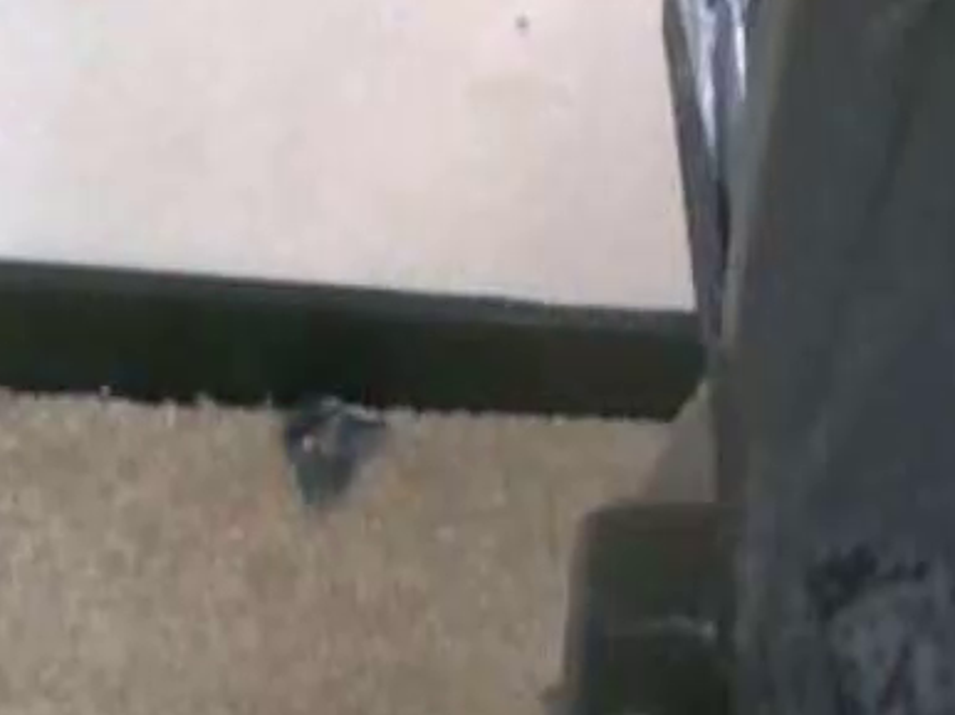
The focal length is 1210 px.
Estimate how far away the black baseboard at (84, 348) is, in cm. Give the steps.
Physical size ~ 5.0 cm
Opposite edges: (82, 392), (90, 269)
Size in the image = sqrt((90 - 82)**2 + (392 - 269)**2) = 123 px
Distance from the camera = focal length * physical size / size in the image = 1210 * 5.0 / 123 = 49.2 cm
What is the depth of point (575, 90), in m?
0.486
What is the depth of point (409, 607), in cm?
52.6
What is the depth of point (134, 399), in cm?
53.9
